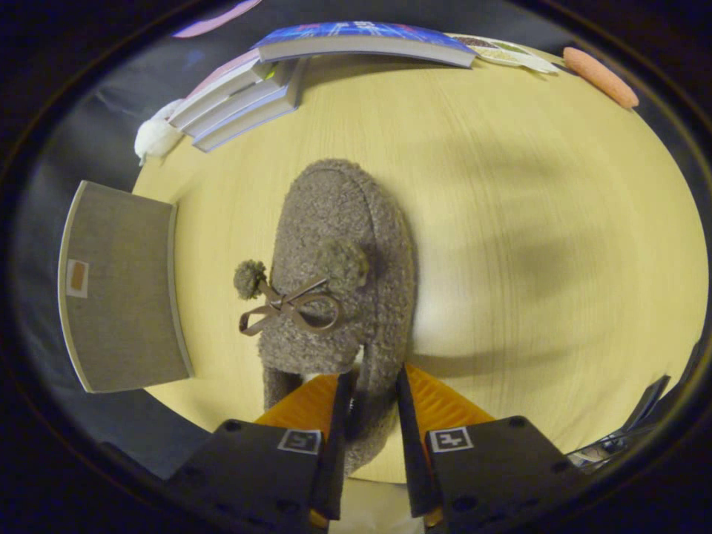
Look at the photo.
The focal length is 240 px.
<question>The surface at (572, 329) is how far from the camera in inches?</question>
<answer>4.6</answer>
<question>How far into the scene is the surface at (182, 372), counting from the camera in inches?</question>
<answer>8.7</answer>
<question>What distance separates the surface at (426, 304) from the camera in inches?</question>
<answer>6.2</answer>
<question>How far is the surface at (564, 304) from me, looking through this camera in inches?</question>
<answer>4.9</answer>
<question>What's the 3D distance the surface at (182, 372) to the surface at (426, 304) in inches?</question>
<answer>12.0</answer>
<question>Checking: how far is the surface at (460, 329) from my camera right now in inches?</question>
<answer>5.8</answer>
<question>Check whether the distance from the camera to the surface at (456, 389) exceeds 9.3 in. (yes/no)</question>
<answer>No</answer>
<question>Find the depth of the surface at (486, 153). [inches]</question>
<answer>6.2</answer>
